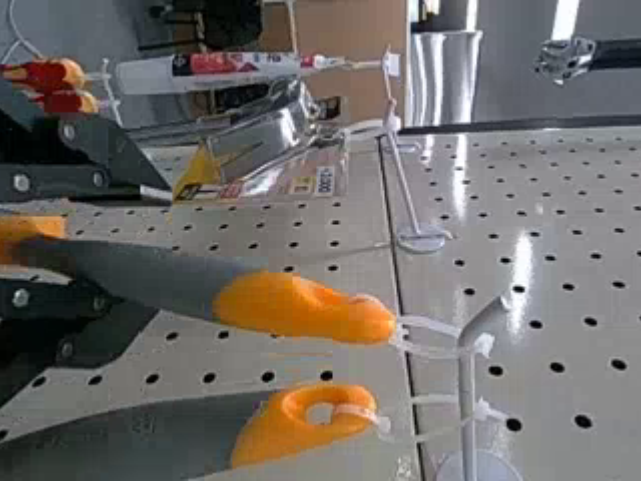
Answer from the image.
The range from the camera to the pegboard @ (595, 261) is 261 millimeters.
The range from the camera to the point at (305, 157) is 246 millimeters.
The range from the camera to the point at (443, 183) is 372 millimeters.
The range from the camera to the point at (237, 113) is 269 millimeters.
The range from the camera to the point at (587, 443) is 169 millimeters.
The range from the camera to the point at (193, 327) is 251 millimeters.
